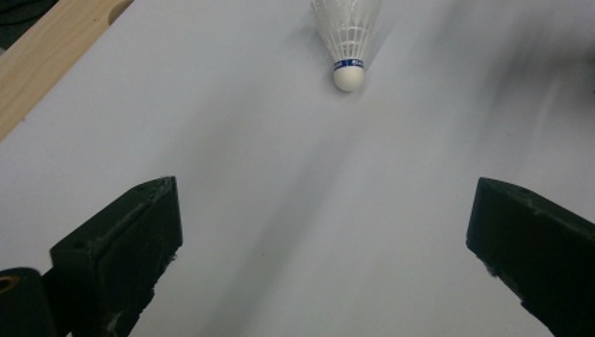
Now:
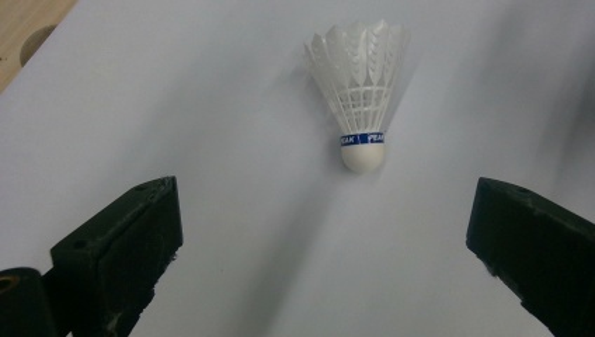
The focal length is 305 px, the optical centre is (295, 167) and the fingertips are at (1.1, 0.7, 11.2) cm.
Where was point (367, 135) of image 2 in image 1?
[351, 60]
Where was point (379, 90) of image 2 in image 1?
[359, 30]
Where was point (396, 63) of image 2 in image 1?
[372, 13]
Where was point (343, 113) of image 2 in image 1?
[335, 47]
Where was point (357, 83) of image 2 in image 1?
[344, 24]
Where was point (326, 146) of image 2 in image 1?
[324, 76]
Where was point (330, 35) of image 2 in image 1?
out of view
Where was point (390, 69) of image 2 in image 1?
[367, 16]
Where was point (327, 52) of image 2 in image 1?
[325, 4]
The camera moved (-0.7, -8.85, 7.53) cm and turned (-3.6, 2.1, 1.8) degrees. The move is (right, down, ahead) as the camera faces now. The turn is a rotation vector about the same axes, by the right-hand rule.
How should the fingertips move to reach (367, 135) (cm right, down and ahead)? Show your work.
Same point in image 1: (351, 60)
Lens distortion: small
Without the rotation = (351, 60) rotated by (3.6, -2.1, -1.8) degrees = (337, 37)
Parallax in y = 37 - 135 = -98 px
Pixels from centre = 37 - 167 = -130 px
Depth = (focal length * move down - pixels from centre * move ahead) / parallax = (305 * (-8.85) - (-130) * 7.53) / (-98) = (-2699.25 - (-978.9)) / (-98) = -1720.35 / (-98) = 17.6 cm
Right of the camera = (x - centre x) * depth / focal length = (367 - 295) * 17.6 / 305 = 4.2 cm
Down from the camera = (y - centre y) * depth / focal length = (135 - 167) * 17.6 / 305 = -1.8 cm
Offset = (right, down, depth) - fingertips = (4.2, -1.8, 17.6) - (1.1, 0.7, 11.2) = (3.1, -2.5, 6.4) cm
Would the fingertips close on that exact spot? no
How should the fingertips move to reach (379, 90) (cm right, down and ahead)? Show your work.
Same point in image 1: (359, 30)
Lens distortion: small
Without the rotation = (359, 30) rotated by (3.6, -2.1, -1.8) degrees = (344, 5)
Parallax in y = 5 - 90 = -85 px
Pixels from centre = 5 - 167 = -162 px
Depth = (focal length * move down - pixels from centre * move ahead) / parallax = (305 * (-8.85) - (-162) * 7.53) / (-85) = (-2699.25 - (-1219.86)) / (-85) = -1479.39 / (-85) = 17.4 cm
Right of the camera = (x - centre x) * depth / focal length = (379 - 295) * 17.4 / 305 = 4.8 cm
Down from the camera = (y - centre y) * depth / focal length = (90 - 167) * 17.4 / 305 = -4.4 cm
Offset = (right, down, depth) - fingertips = (4.8, -4.4, 17.4) - (1.1, 0.7, 11.2) = (3.7, -5.1, 6.2) cm
Would the fingertips close on that exact spot? no
